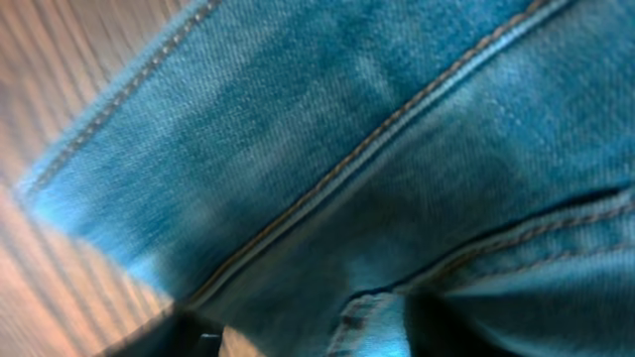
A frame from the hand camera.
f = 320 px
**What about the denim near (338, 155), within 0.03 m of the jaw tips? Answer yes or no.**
No

